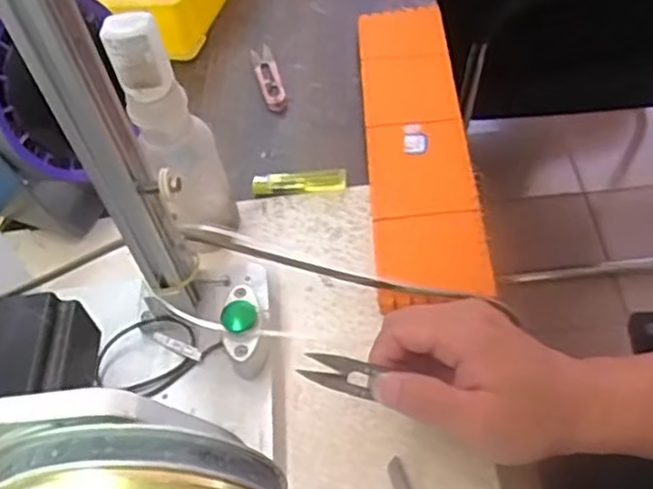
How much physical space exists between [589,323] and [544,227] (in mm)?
212

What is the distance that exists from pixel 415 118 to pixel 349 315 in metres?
0.19

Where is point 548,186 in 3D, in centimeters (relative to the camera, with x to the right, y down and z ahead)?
(45.7, -12.1, 148.5)

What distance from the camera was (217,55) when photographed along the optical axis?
71.3 centimetres

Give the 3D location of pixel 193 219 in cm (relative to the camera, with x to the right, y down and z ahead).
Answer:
(-9.9, -1.9, 51.9)

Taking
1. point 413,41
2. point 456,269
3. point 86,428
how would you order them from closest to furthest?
point 86,428 < point 456,269 < point 413,41

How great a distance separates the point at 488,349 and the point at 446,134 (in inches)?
9.85

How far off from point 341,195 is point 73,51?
28.8 centimetres

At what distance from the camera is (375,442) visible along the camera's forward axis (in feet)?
1.47

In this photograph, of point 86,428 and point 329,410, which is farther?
point 329,410

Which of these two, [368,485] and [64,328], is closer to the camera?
[64,328]

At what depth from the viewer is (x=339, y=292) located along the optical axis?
0.52 m

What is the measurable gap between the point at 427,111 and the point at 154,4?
0.27m

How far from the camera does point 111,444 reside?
0.24 metres

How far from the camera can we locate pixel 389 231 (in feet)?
1.76

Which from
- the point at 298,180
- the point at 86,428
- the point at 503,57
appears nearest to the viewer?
the point at 86,428

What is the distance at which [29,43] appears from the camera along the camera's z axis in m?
0.31

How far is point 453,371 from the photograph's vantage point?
39.8 centimetres

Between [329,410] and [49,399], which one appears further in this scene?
[329,410]

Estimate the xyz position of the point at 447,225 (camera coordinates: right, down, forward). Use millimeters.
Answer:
(89, -14, 528)

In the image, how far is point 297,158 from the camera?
2.011 ft

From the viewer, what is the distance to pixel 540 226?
1359mm

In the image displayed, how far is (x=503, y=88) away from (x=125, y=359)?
2.153 feet
